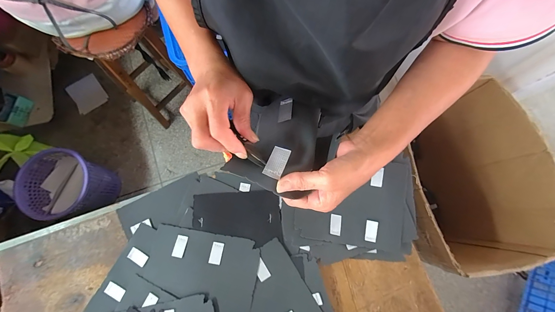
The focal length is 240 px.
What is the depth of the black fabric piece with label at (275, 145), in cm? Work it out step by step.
Opposite edges: (301, 103), (263, 188)
True size ≈ 11.6 cm
Apparent size = √((301 - 263)² + (188 - 103)²) = 93 px
Depth = focal length × true size / apparent size = 240 × 11.6 / 93 = 29.9 cm
